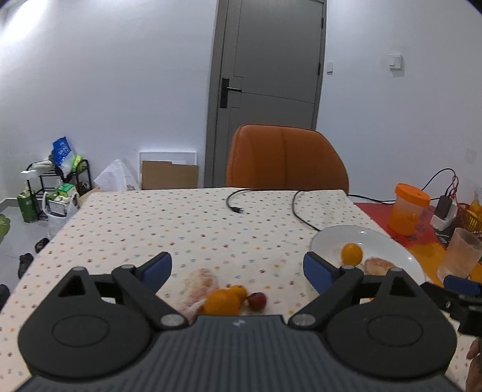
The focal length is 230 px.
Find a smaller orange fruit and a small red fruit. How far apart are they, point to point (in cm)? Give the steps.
Smaller orange fruit: at (238, 291), depth ≈ 25.3 cm
Small red fruit: at (258, 300), depth ≈ 24.7 cm
Difference across the image ≈ 2.5 cm
Depth difference = 25.3 - 24.7 = 0.6 cm
Total distance = sqrt(difference across the image^2 + depth difference^2) = sqrt(2.5^2 + 0.6^2) = 2.6 cm
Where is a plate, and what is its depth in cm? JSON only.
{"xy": [391, 250], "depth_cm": 33.5}
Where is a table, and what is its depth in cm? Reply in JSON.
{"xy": [150, 229], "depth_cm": 38.5}
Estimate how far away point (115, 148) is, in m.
1.557
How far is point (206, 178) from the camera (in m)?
1.786
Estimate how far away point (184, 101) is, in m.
1.515
